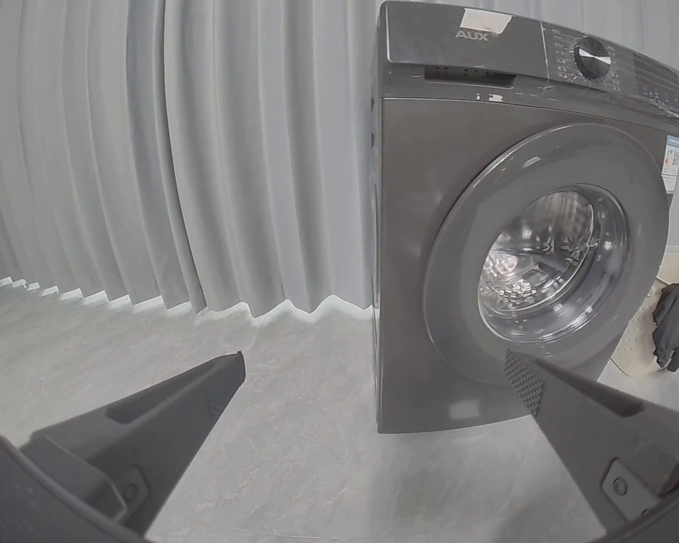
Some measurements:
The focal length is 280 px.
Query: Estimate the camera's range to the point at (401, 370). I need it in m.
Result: around 0.510m
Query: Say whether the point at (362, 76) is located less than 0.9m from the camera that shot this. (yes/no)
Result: yes
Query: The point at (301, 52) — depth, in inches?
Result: around 26.2in
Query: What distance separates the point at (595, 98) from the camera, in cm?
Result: around 23.8cm
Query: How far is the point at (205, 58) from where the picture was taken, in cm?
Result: around 66.3cm
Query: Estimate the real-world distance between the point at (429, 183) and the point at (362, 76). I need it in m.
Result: around 0.568m
